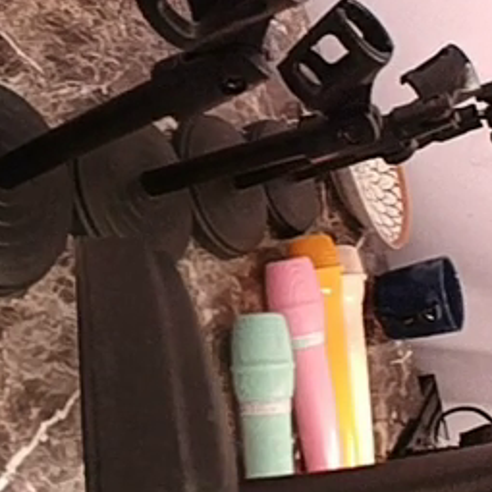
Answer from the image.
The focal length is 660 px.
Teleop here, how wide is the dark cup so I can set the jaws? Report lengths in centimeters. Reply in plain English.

It measures about 8.1 cm.

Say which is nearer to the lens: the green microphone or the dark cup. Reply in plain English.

It looks like the green microphone is nearer.

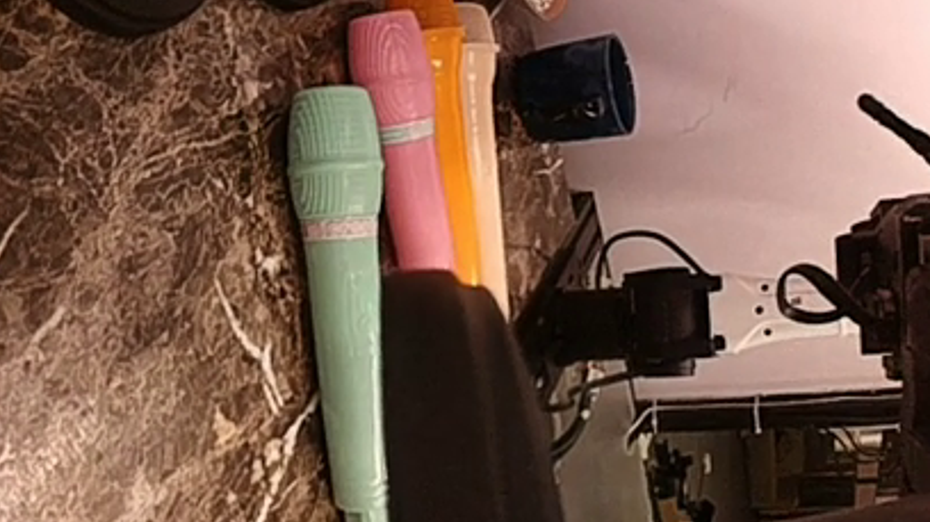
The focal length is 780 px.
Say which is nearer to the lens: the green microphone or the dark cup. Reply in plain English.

It looks like the green microphone is nearer.

